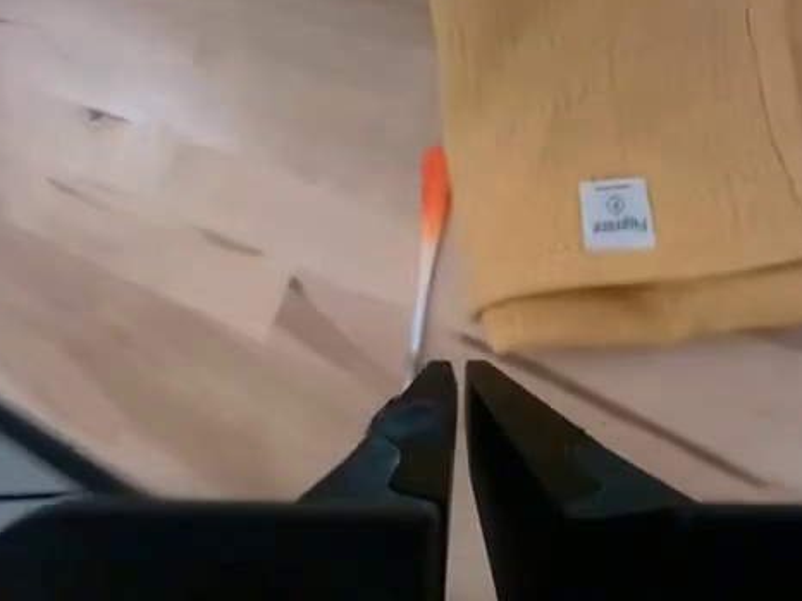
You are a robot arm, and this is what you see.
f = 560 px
From this photo, how wide is the white tag located at (629, 219)?

My estimate is 29 mm.

